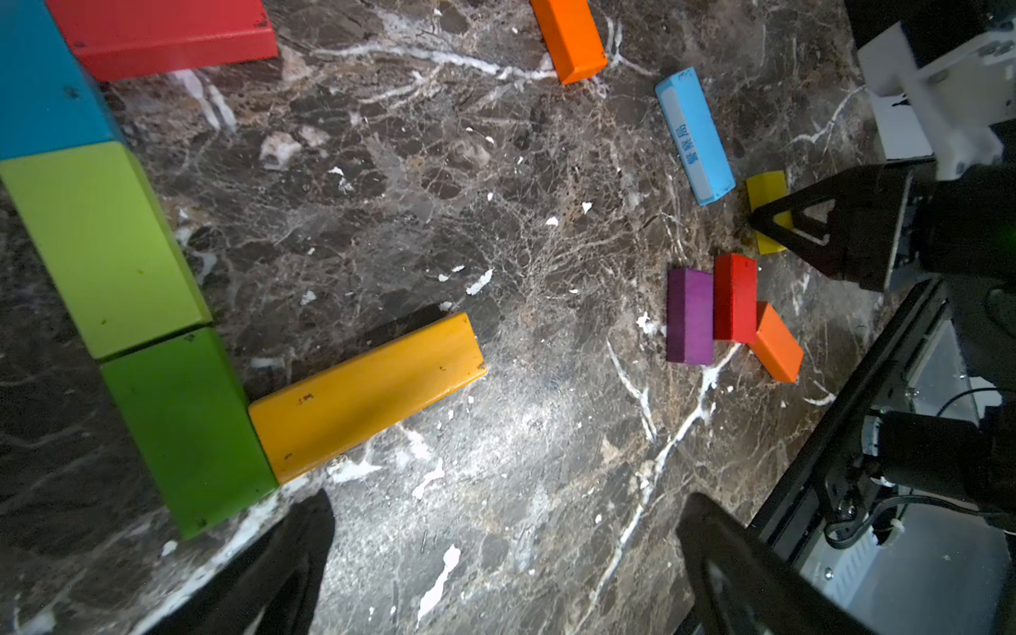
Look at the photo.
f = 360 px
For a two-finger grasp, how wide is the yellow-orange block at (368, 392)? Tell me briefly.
Around 30 mm, I'd say.
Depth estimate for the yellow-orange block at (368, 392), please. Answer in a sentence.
It's 143 mm away.
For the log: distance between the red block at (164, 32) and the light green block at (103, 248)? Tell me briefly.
Around 73 mm.
